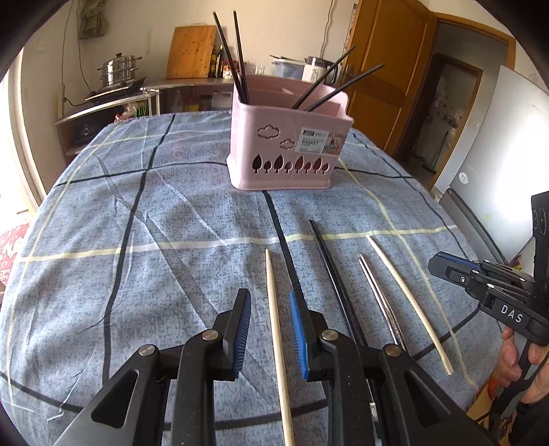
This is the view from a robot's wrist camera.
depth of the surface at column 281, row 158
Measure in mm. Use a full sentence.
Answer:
The surface at column 281, row 158 lies at roughly 250 mm from the camera.
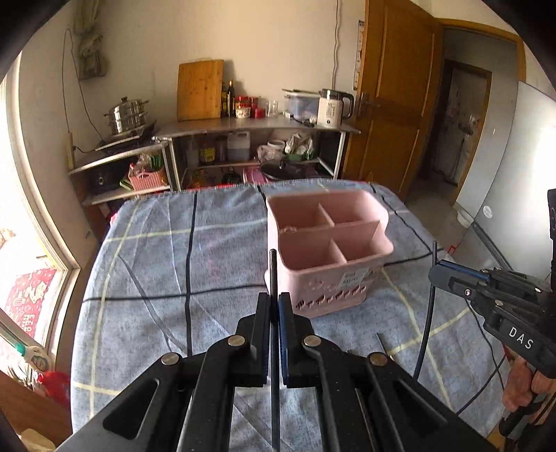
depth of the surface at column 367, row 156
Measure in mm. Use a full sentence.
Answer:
The surface at column 367, row 156 lies at roughly 1380 mm from the camera.
